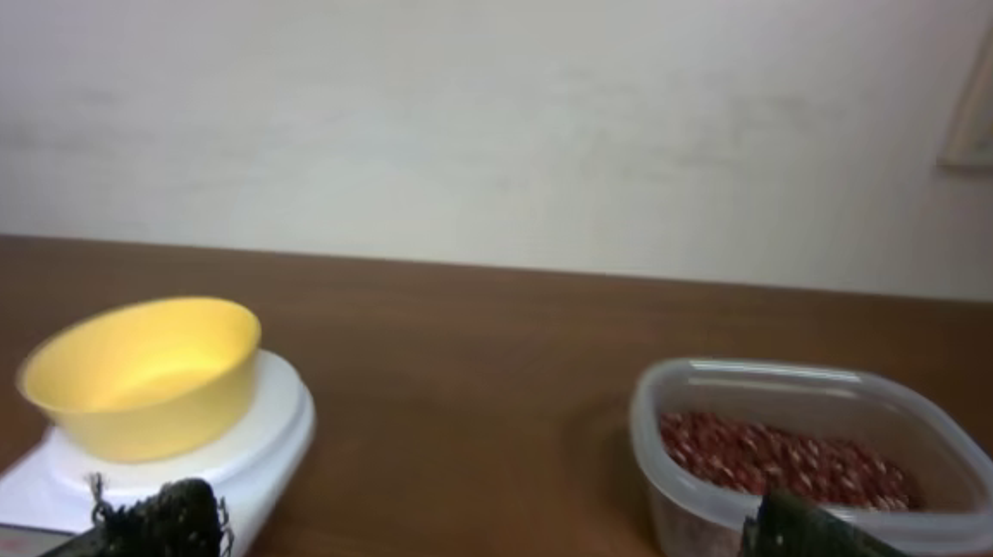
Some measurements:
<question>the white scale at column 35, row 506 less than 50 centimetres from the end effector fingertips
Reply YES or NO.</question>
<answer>YES</answer>
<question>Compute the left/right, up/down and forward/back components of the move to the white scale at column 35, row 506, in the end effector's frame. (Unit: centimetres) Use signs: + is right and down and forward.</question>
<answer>-24.3, 14.7, 15.0</answer>
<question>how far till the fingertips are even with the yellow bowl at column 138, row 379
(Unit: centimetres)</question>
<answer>23.7</answer>
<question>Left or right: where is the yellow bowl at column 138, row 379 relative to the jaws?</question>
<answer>left</answer>
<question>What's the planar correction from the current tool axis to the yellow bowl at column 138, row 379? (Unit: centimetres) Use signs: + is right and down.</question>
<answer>-23.2, 12.1</answer>
